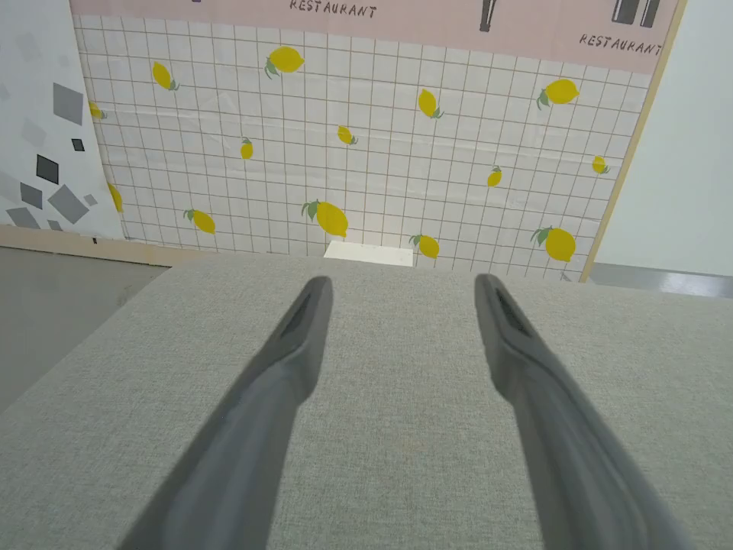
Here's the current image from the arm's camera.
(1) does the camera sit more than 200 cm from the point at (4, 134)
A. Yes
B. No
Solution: B. No
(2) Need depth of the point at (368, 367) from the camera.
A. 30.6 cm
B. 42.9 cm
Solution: A. 30.6 cm
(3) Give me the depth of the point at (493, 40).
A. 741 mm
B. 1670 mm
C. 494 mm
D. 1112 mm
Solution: A. 741 mm
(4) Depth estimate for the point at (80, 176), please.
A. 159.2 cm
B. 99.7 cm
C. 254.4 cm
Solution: B. 99.7 cm
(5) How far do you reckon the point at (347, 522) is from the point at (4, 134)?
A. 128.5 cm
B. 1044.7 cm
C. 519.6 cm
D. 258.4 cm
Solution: A. 128.5 cm
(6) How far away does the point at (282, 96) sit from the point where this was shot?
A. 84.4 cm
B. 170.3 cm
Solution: A. 84.4 cm
